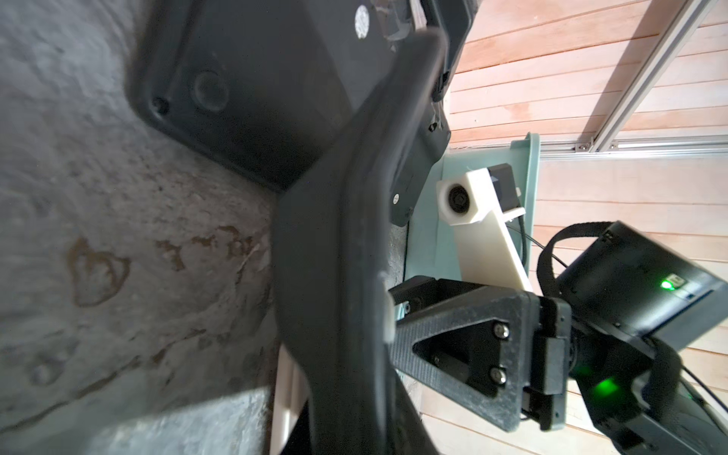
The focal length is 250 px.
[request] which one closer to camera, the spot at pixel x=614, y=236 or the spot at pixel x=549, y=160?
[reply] the spot at pixel x=614, y=236
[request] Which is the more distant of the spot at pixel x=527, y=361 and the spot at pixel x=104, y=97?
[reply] the spot at pixel x=527, y=361
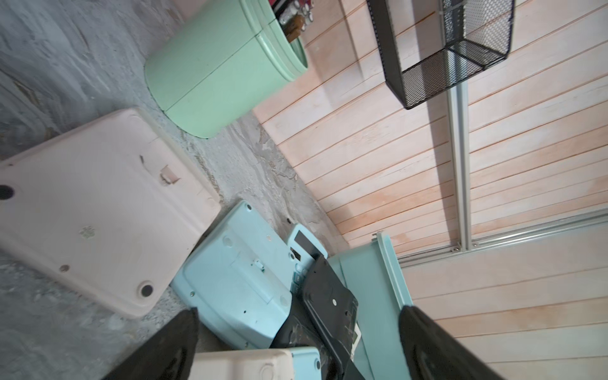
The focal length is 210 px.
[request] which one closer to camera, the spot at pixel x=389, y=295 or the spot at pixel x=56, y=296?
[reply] the spot at pixel x=56, y=296
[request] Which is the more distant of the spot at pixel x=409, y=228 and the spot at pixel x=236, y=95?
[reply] the spot at pixel x=409, y=228
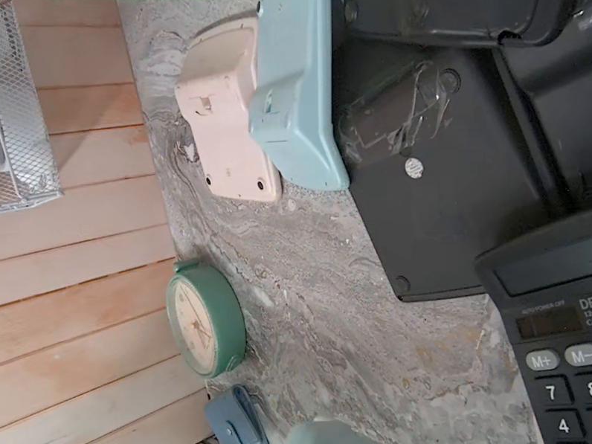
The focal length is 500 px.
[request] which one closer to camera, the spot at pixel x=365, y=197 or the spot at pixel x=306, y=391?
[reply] the spot at pixel x=365, y=197
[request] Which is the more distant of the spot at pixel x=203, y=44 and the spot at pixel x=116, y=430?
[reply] the spot at pixel x=116, y=430
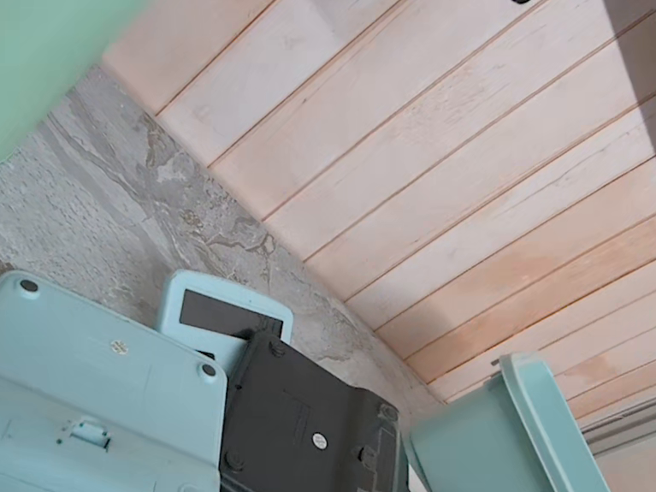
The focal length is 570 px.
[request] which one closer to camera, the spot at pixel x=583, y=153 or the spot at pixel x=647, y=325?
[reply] the spot at pixel x=583, y=153
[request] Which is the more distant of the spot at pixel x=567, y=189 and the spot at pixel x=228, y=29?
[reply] the spot at pixel x=567, y=189
